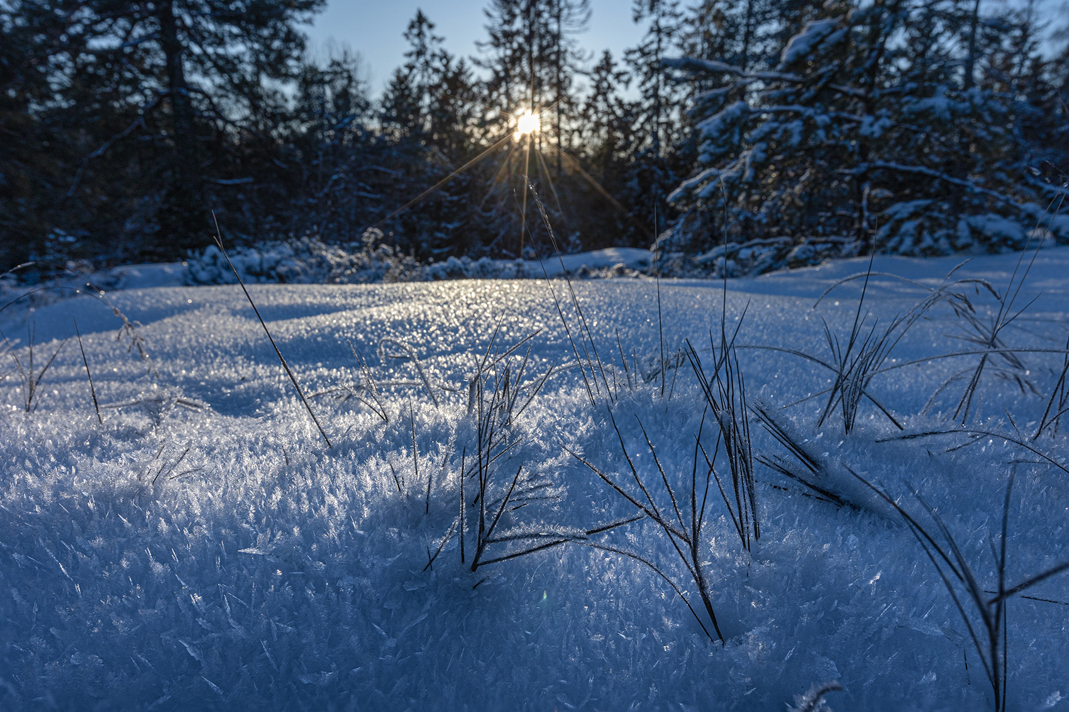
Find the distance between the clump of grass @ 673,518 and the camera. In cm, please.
41.9 centimetres
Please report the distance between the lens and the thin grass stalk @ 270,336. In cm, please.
41.6 centimetres
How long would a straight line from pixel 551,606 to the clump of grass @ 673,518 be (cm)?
10.9 centimetres
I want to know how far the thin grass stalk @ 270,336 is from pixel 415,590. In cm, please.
20.4 centimetres
